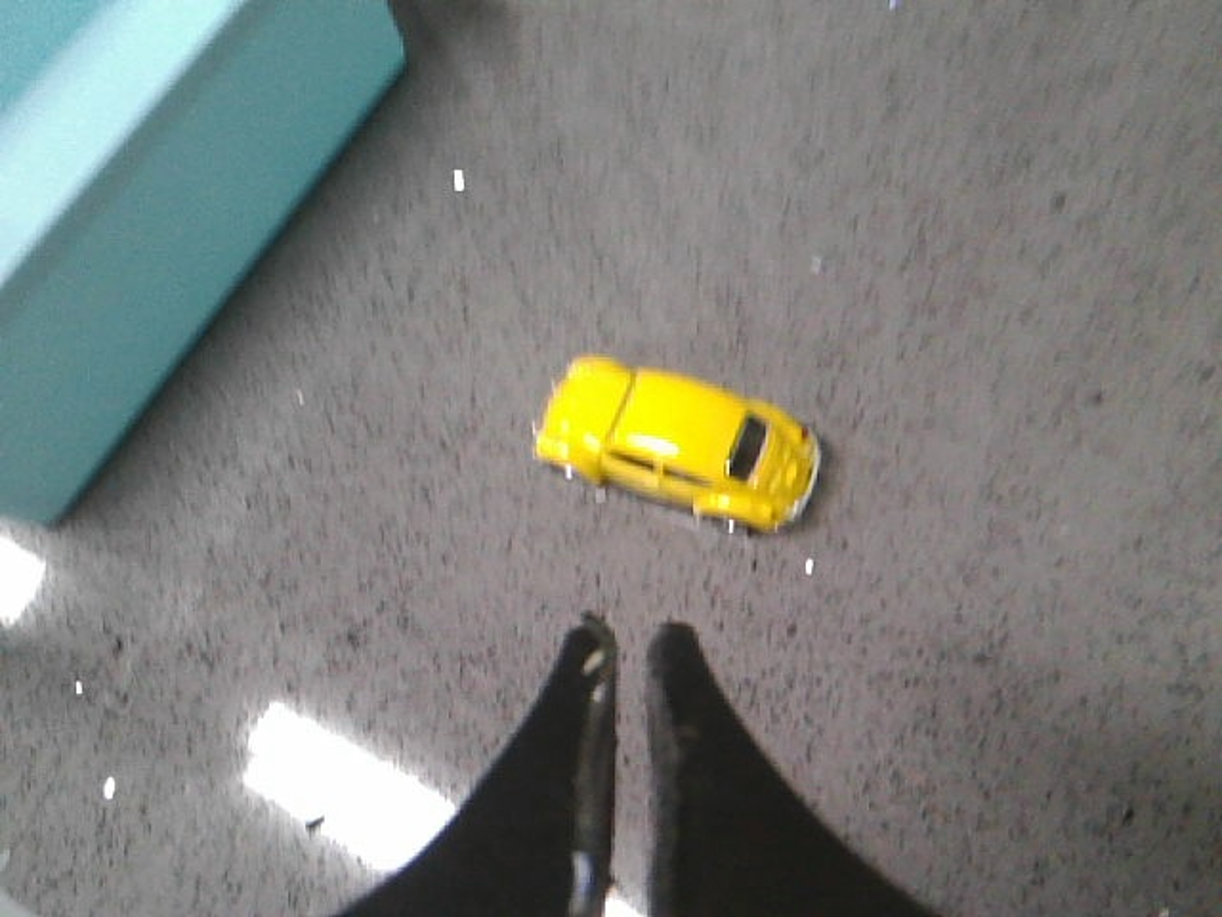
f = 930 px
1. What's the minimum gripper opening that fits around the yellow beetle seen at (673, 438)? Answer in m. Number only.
0.046
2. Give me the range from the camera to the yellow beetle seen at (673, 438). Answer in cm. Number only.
33.3
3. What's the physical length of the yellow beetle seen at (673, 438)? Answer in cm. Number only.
10.5
